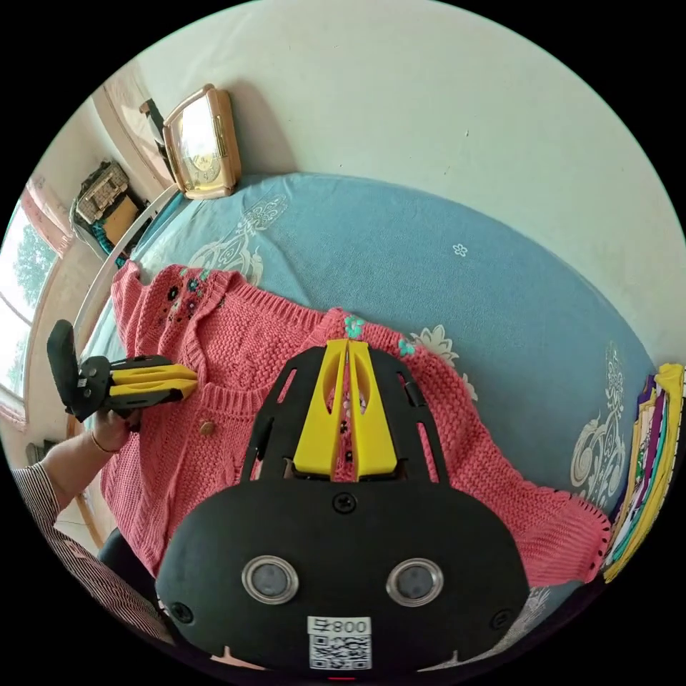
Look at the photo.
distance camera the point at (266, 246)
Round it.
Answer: 30 centimeters.
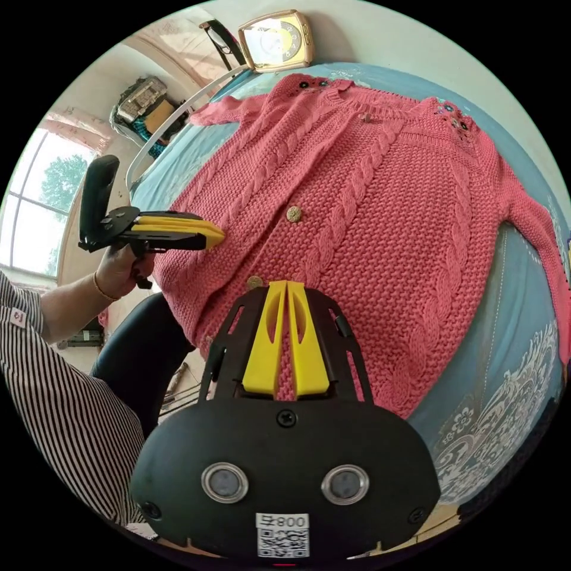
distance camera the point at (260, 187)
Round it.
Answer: 17 centimeters.
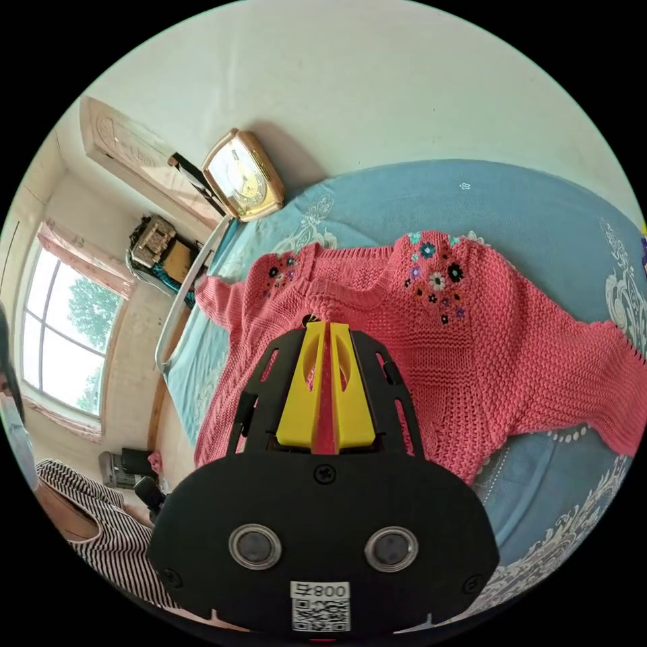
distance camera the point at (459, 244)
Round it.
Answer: 19 centimeters.
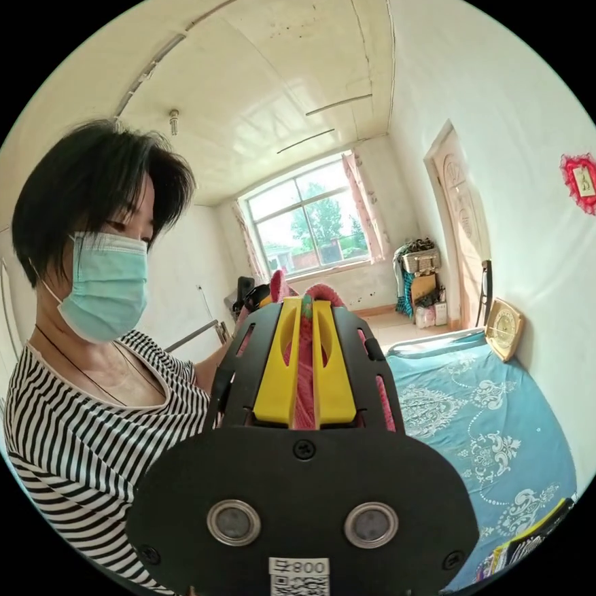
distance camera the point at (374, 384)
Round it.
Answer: 7 centimeters.
